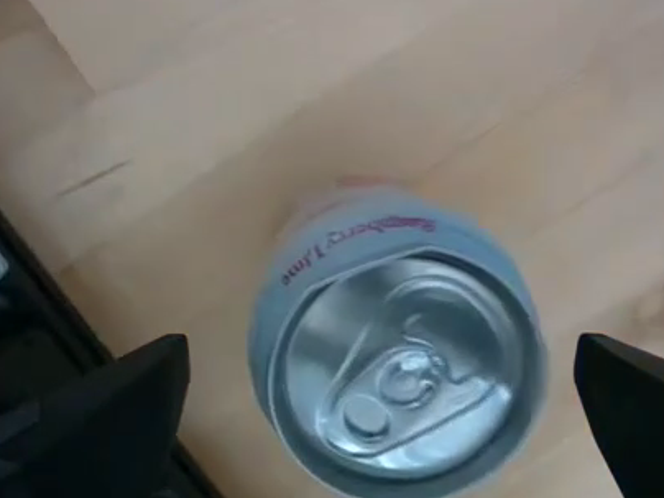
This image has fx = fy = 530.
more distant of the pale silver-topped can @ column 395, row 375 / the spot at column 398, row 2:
spot at column 398, row 2
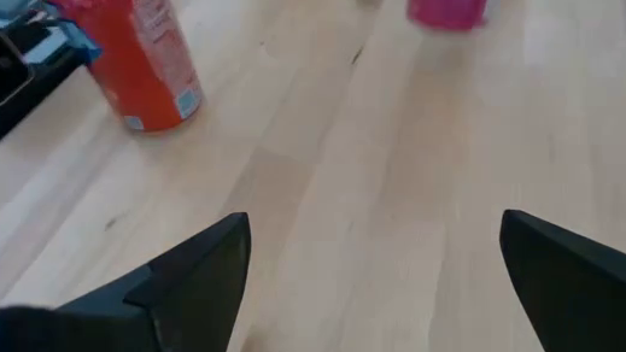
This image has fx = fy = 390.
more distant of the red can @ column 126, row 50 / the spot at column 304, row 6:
spot at column 304, row 6
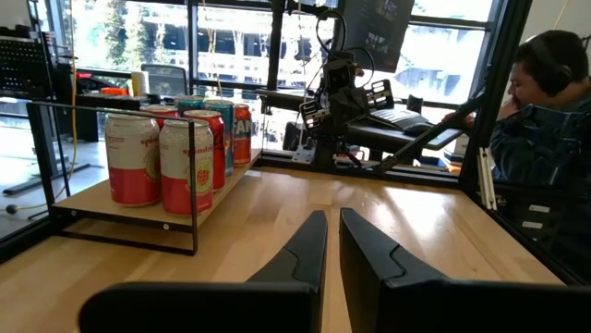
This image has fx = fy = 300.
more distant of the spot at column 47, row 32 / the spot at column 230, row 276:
spot at column 47, row 32
